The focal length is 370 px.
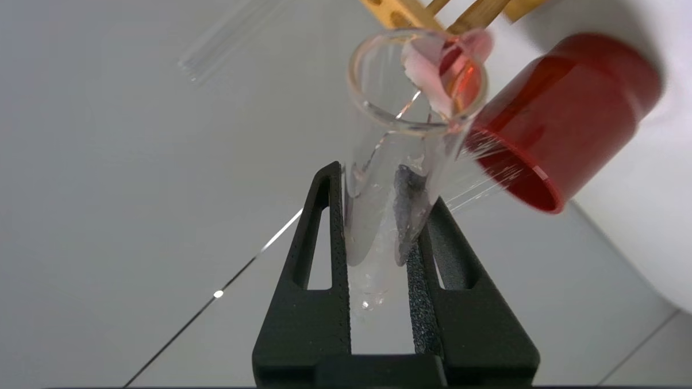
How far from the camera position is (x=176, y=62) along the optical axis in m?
0.40

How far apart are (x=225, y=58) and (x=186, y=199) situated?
0.16 meters

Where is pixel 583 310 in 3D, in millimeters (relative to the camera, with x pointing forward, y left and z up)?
(462, -294, -143)

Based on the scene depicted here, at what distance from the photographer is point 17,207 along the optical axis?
39.8 cm

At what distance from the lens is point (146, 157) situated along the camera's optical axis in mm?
404

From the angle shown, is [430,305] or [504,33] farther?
[504,33]

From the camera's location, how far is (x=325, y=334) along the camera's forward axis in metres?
0.07

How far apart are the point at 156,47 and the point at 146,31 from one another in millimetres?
19

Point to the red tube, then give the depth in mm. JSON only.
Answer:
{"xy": [581, 111], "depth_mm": 210}

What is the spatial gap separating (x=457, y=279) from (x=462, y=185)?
14.24 inches

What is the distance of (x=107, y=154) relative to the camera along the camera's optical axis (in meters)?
0.40

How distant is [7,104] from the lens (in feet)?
1.26

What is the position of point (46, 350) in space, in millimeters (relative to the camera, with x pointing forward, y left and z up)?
(422, 346, -180)

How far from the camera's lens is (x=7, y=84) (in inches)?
14.99

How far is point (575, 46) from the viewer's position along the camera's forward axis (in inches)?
8.93

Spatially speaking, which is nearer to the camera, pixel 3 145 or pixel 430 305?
pixel 430 305

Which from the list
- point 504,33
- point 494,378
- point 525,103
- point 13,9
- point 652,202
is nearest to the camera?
point 494,378

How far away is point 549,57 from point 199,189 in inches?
13.95
